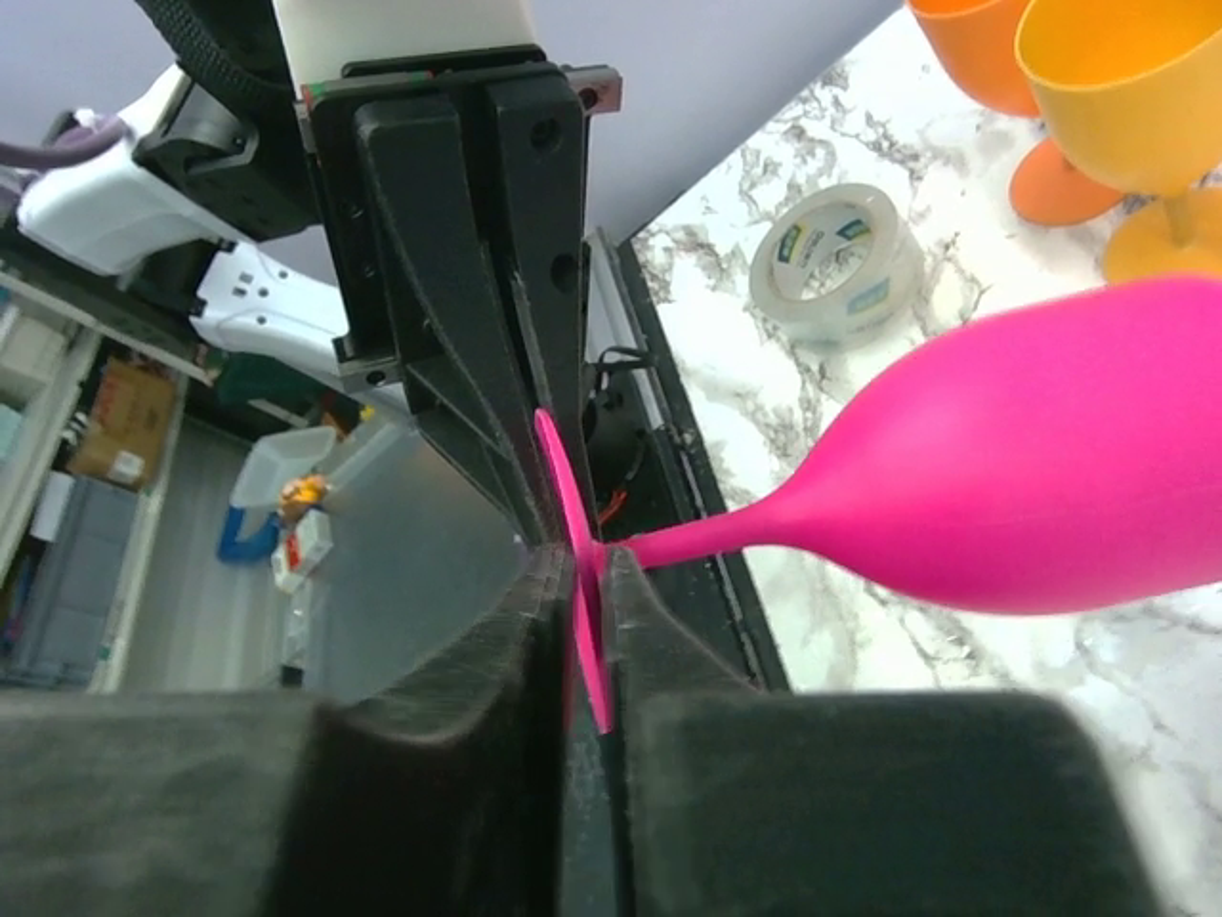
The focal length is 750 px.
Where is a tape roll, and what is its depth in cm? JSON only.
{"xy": [846, 230], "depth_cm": 53.2}
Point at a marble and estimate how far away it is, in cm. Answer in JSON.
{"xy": [884, 123], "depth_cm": 57.2}
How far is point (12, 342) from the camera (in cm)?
205.9
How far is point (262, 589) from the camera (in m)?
2.76
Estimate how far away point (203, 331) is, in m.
0.48
